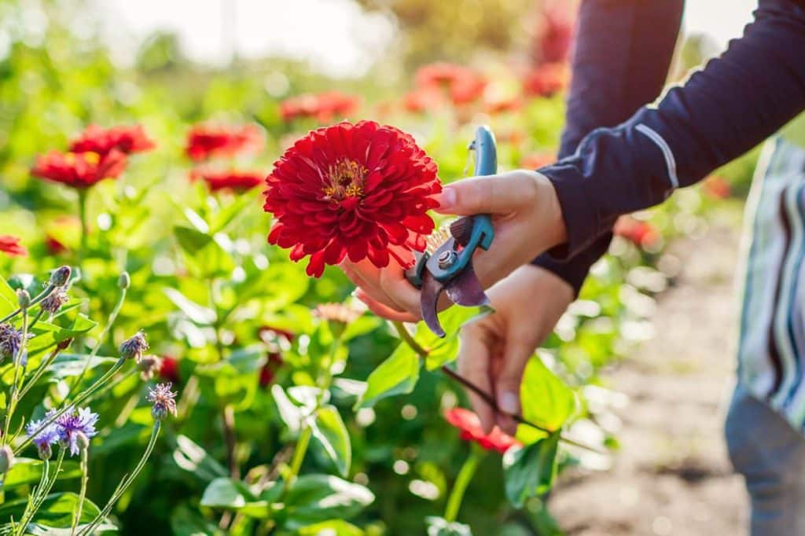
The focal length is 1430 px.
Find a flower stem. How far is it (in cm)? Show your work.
Pixel: (480, 391)
Edges: (392, 324), (601, 453)
Size in the image = sqrt((601 - 392)**2 + (453 - 324)**2) = 246 px
Actual size ~ 21.2 cm
Depth = focal length * actual size / size in the image = 1430 * 21.2 / 246 = 123.2 cm
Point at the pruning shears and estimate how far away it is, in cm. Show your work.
Pixel: (457, 248)
Edges: (431, 331), (491, 131)
Size in the image = sqrt((491 - 431)**2 + (331 - 131)**2) = 209 px
Actual size ~ 15.5 cm
Depth = focal length * actual size / size in the image = 1430 * 15.5 / 209 = 106.1 cm
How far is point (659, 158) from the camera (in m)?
1.176
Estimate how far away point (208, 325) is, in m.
1.462
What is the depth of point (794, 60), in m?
1.189
